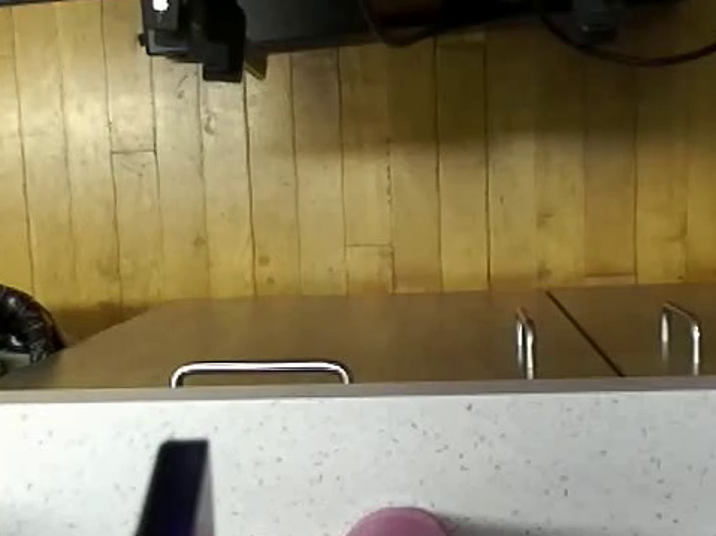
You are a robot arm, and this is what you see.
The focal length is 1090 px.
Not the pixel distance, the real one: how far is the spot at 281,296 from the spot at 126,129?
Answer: 0.9 ft
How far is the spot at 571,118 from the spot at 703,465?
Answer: 2.9 ft
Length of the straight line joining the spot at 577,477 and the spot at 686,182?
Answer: 2.9 ft
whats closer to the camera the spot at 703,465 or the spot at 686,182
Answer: The spot at 703,465
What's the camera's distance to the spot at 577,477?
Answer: 1.6 ft
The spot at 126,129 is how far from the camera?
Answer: 4.5 ft
